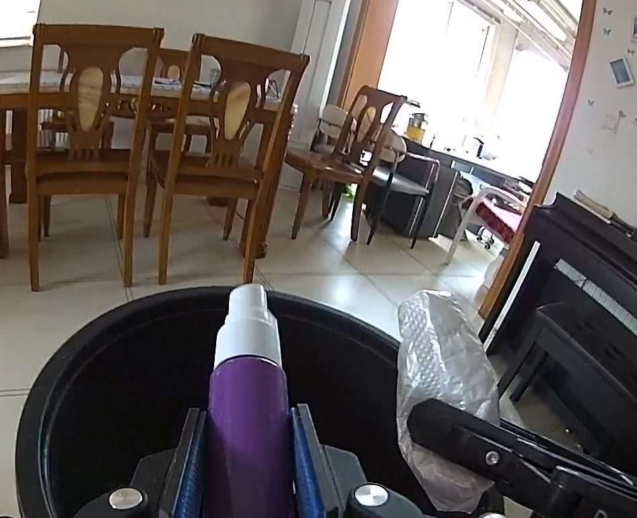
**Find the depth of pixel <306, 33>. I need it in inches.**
Its depth is about 116.2 in.

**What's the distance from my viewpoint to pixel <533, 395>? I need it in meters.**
1.667 m from the camera.

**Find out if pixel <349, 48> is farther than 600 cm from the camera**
no

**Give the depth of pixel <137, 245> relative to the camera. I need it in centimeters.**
The depth is 181.8 cm.

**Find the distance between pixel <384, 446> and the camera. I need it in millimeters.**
Depth: 301 mm.

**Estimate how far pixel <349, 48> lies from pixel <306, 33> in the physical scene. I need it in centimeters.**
Around 47.9 cm, point to point.

